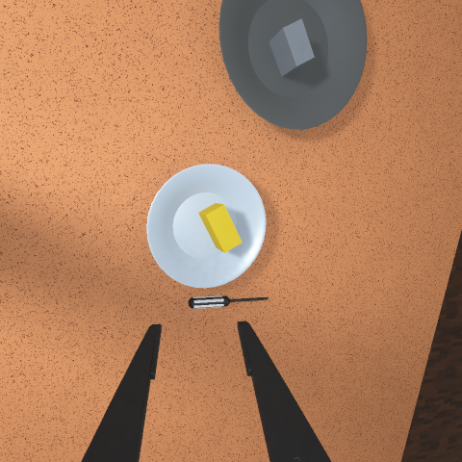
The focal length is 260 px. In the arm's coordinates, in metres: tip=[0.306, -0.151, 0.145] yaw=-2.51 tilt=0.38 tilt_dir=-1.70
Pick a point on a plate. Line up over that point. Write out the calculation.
Plate: pixel (189, 233)
Where the gripper would land: (155, 247)
Error right in the image ≈ 0.044 m
Error up in the image ≈ 0.011 m
Image right, in the arm's axes = (cos(yaw), sin(yaw)) = (cos(-2.51), sin(-2.51)) = (-0.807, -0.590)
Image up, in the arm's axes = (-sin(yaw), cos(yaw)) = (0.590, -0.807)
Move = error right * image right + error up * image up = 0.044 * (-0.807, -0.590) + 0.011 * (0.590, -0.807) = (-0.029, -0.035) m
Target = tip + move = (0.306, -0.151) + (-0.029, -0.035) = (0.277, -0.186) m
Distance to move = sqrt((-0.029)^2 + (-0.035)^2) = 0.045 m
Lined up already (within 0.02 m)? 0.045 >= 0.02, so no
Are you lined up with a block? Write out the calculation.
Block: pixel (220, 227)
Where the gripper would land: (155, 247)
Error right in the image ≈ 0.074 m
Error up in the image ≈ 0.020 m
Image right, in the arm's axes = (cos(yaw), sin(yaw)) = (cos(-2.51), sin(-2.51)) = (-0.807, -0.590)
Image up, in the arm's axes = (-sin(yaw), cos(yaw)) = (0.590, -0.807)
Move = error right * image right + error up * image up = 0.074 * (-0.807, -0.590) + 0.020 * (0.590, -0.807) = (-0.048, -0.060) m
Target = tip + move = (0.306, -0.151) + (-0.048, -0.060) = (0.258, -0.211) m
Distance to move = sqrt((-0.048)^2 + (-0.060)^2) = 0.077 m
Lined up (within 0.02 m)? 0.077 >= 0.02, so no
